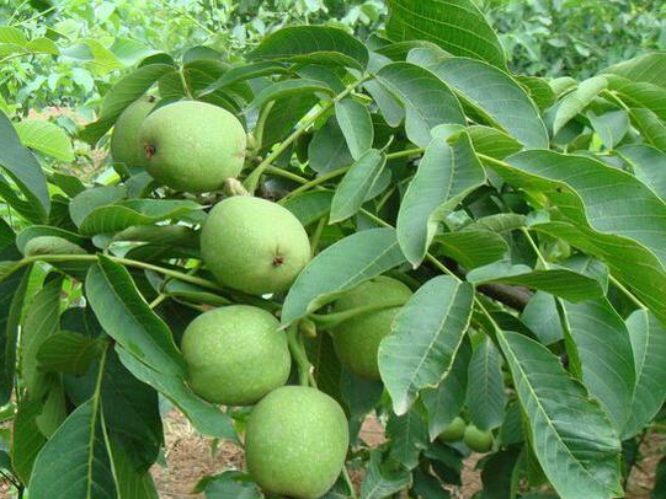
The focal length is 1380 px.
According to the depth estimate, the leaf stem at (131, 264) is 64.5 cm from the camera.
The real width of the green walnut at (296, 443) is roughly 4.5 cm.
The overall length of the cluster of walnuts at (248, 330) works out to 18.7 cm.
